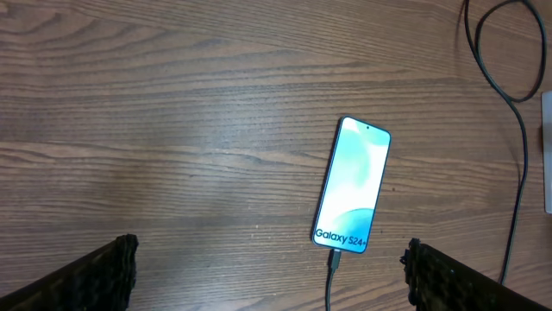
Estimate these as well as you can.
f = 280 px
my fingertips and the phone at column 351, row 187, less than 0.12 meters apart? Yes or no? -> No.
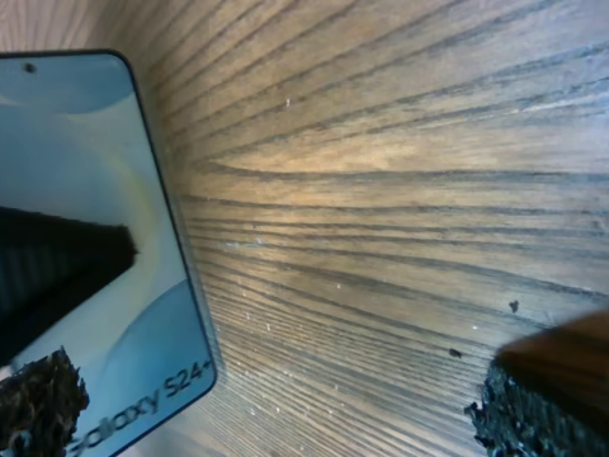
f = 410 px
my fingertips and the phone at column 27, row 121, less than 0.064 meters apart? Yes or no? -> No.
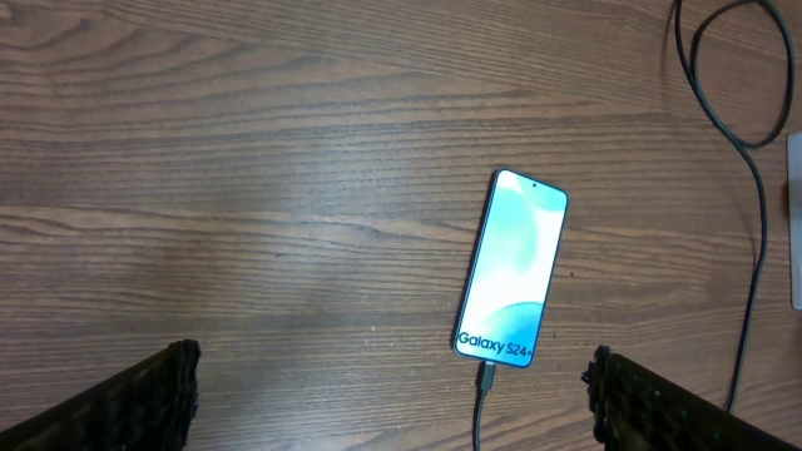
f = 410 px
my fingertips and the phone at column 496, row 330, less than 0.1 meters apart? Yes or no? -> No.
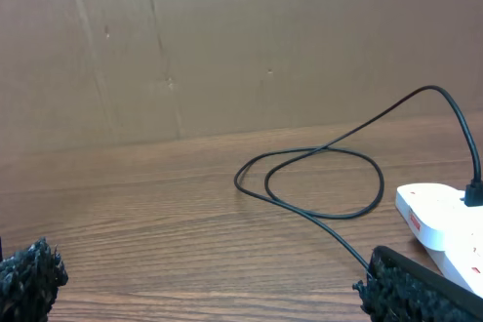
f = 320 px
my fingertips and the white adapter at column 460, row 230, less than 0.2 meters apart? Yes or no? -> No.
